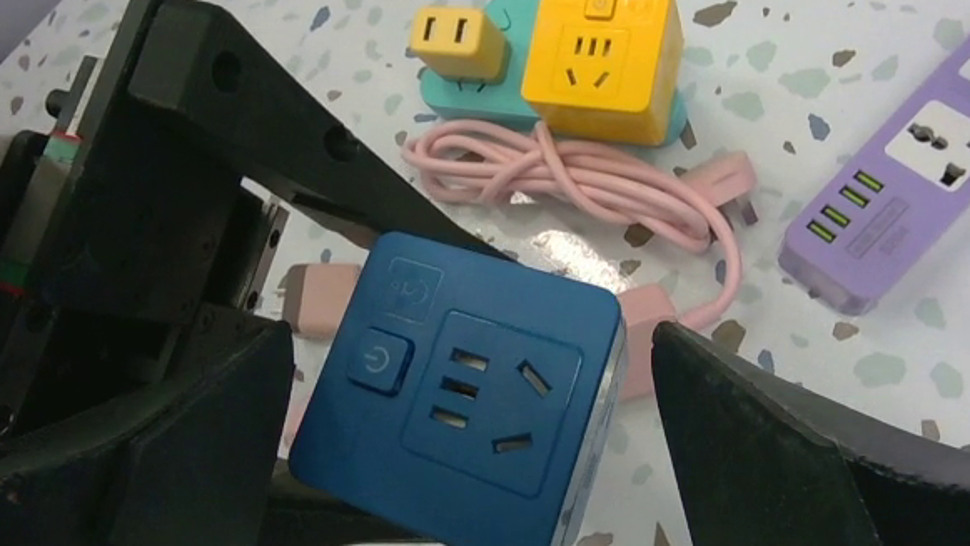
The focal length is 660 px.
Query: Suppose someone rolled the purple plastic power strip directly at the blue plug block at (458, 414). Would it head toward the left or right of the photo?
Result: left
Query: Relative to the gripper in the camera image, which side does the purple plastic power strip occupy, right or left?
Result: right
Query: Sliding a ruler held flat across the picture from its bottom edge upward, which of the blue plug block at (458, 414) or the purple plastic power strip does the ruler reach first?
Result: the blue plug block
